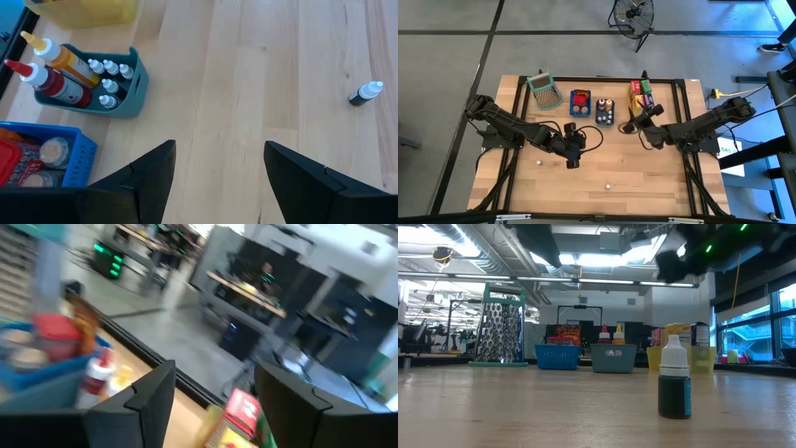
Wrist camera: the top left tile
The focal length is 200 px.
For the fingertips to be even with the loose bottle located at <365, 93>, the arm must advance 13.8 centimetres.
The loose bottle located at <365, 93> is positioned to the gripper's right.
